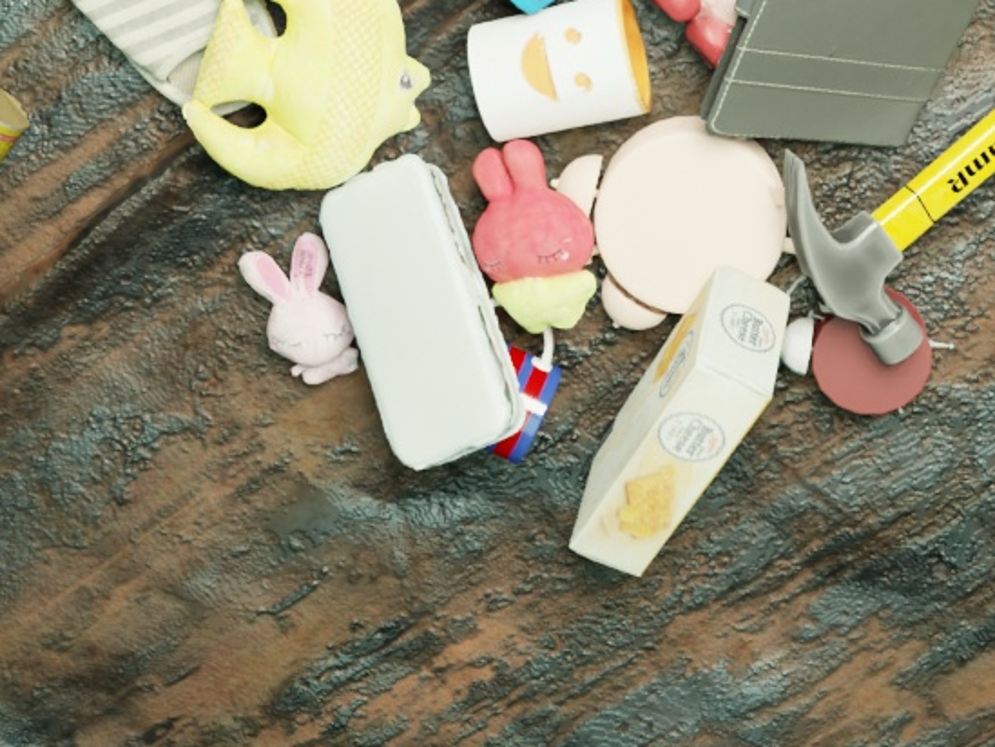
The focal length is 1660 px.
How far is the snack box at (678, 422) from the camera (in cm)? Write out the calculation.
Edges: (775, 285), (592, 560)
True span ≈ 22.5 cm
Span in the image = √((775 − 592)² + (560 − 285)²) = 330 px
Depth = focal length × true span ÷ span in the image = 1660 × 22.5 ÷ 330 = 113.2 cm
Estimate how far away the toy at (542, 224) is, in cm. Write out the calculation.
Edges: (527, 139), (538, 332)
True span ≈ 13.1 cm
Span in the image = √((538 − 527)² + (332 − 139)²) = 193 px
Depth = focal length × true span ÷ span in the image = 1660 × 13.1 ÷ 193 = 112.7 cm
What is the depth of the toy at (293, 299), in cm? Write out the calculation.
Edges: (298, 236), (344, 374)
True span ≈ 10.4 cm
Span in the image = √((344 − 298)² + (374 − 236)²) = 145 px
Depth = focal length × true span ÷ span in the image = 1660 × 10.4 ÷ 145 = 119.1 cm
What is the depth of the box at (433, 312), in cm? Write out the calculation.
Edges: (376, 165), (467, 455)
True span ≈ 20.8 cm
Span in the image = √((467 − 376)² + (455 − 165)²) = 304 px
Depth = focal length × true span ÷ span in the image = 1660 × 20.8 ÷ 304 = 113.6 cm
